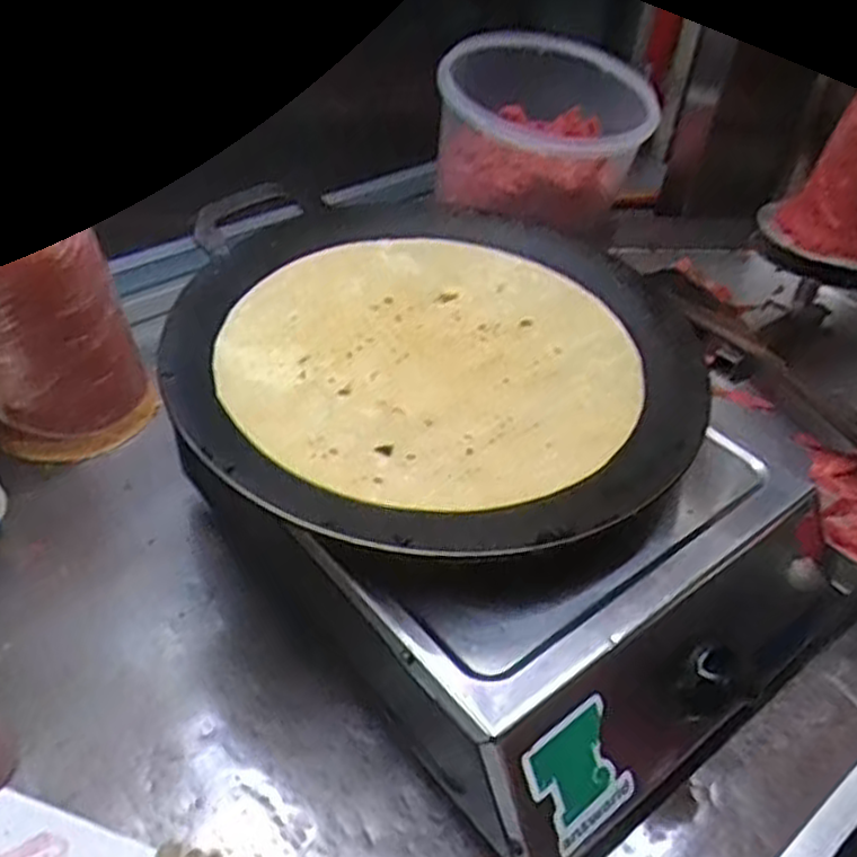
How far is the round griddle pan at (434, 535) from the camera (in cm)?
54.0
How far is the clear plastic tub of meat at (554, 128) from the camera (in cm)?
81.1
